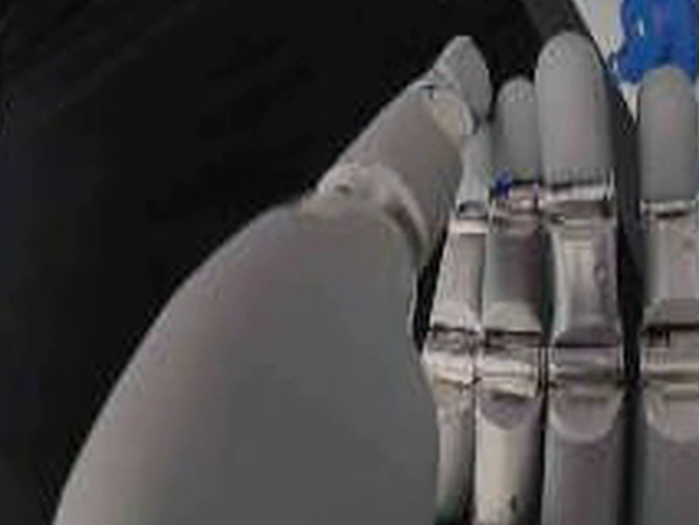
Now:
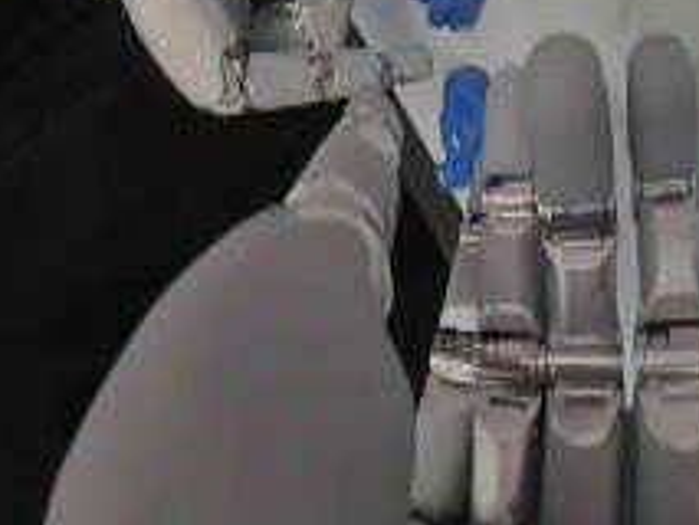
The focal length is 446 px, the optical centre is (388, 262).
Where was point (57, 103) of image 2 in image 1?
out of view
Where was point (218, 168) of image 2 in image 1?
[355, 44]
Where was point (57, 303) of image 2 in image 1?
[189, 171]
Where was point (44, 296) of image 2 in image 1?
[176, 164]
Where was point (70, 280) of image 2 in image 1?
[203, 149]
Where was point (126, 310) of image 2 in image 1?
[258, 179]
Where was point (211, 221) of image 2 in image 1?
[348, 96]
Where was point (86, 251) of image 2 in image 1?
[220, 121]
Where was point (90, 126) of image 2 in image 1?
[223, 1]
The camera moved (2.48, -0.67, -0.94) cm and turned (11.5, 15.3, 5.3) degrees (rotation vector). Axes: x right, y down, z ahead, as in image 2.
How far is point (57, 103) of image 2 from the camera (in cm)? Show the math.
Same point in image 1: out of view, so can't triangulate
Depth ≈ 98.4 cm
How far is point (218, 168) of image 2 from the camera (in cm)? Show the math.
Same point in image 1: (355, 44)
Lens distortion: too large to triangulate
Depth ≈ 81.0 cm
